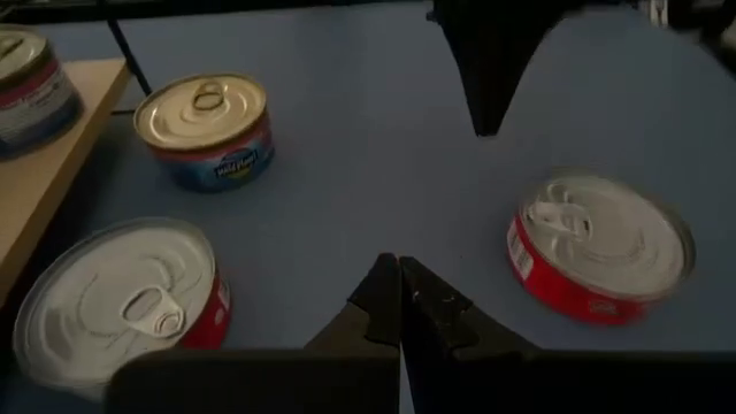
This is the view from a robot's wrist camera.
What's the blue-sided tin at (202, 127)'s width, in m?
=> 0.075
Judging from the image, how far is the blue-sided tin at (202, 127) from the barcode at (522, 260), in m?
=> 0.211
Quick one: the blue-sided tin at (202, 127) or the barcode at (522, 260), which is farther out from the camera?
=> blue-sided tin
